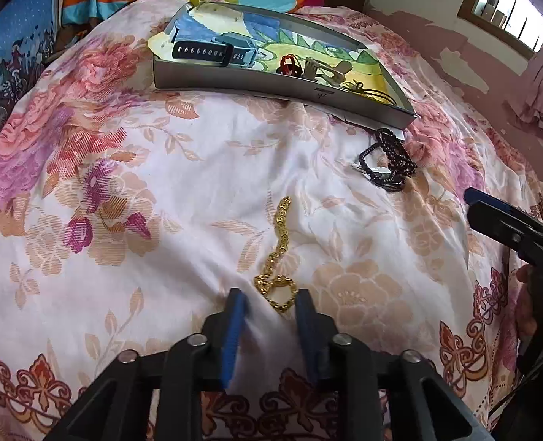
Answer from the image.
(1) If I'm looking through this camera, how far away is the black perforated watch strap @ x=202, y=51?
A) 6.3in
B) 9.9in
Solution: A)
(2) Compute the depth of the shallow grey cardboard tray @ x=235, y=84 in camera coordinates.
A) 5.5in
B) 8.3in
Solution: B)
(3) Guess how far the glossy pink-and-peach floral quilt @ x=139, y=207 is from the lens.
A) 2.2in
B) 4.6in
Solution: B)
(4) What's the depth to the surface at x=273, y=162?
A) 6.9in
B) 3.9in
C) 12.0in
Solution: A)
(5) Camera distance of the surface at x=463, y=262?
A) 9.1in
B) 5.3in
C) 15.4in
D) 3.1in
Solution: B)
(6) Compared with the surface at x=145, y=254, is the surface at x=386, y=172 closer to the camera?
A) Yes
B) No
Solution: B)
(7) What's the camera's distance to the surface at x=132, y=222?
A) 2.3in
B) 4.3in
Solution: B)
